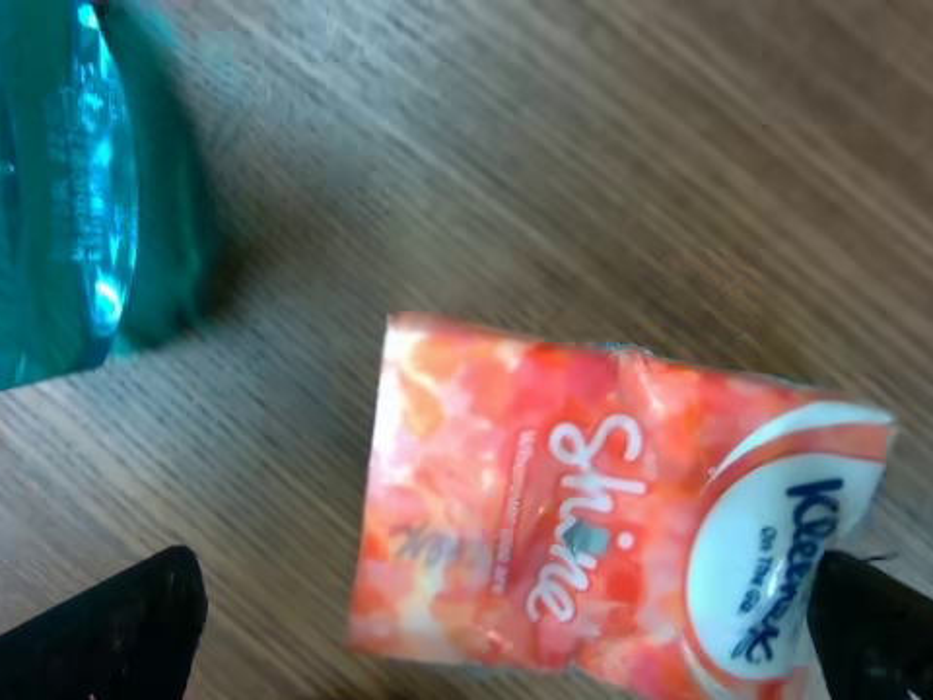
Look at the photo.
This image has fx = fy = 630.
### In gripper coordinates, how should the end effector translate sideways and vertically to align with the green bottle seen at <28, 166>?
Left 0.078 meters, then up 0.056 meters

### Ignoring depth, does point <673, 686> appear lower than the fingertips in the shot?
Yep

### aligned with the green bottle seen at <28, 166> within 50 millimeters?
Nope

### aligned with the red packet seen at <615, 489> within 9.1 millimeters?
Nope

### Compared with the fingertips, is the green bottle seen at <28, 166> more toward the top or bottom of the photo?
Top

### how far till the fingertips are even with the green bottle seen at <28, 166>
0.033 meters

